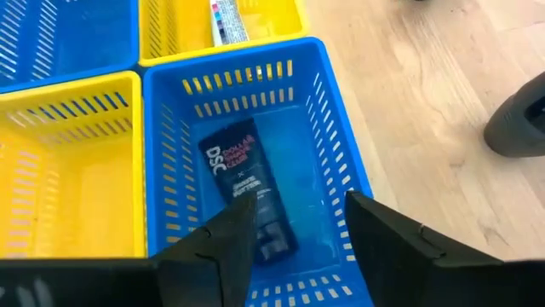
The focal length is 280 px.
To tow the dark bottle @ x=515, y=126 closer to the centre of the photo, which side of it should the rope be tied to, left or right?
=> left
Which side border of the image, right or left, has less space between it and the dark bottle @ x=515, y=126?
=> right
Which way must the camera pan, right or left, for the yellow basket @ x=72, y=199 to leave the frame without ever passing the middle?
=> right
